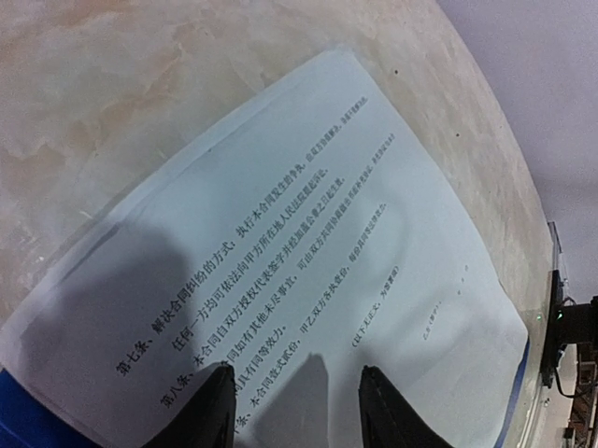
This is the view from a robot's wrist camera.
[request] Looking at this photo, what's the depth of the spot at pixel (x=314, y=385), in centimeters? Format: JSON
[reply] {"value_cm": 11.3}
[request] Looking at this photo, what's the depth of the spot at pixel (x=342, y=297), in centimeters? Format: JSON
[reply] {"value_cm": 13.1}
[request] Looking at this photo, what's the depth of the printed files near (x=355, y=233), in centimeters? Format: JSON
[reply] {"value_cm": 14.4}
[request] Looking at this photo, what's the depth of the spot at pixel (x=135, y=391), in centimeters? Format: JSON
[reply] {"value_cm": 7.8}
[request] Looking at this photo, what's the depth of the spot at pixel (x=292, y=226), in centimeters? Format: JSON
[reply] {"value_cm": 12.4}
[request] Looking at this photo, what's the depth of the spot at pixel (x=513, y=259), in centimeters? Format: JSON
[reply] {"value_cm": 28.2}
